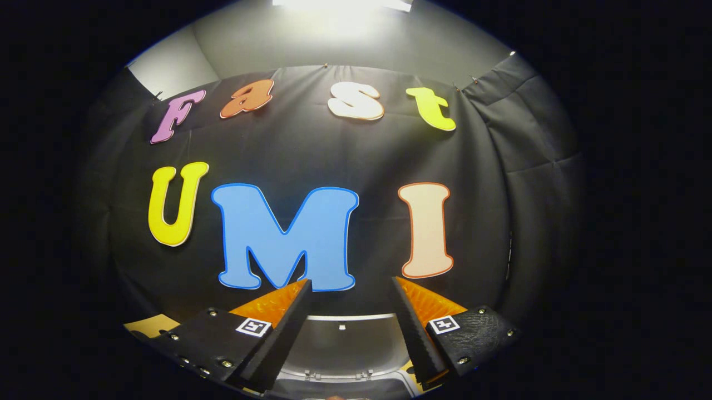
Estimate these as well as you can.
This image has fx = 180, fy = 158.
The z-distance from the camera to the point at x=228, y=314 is 6.1 cm.
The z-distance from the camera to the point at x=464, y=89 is 53.8 cm.
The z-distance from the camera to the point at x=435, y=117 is 50.3 cm.
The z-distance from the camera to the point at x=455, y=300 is 39.0 cm.
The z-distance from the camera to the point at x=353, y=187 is 41.1 cm.
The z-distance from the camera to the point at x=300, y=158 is 41.0 cm.
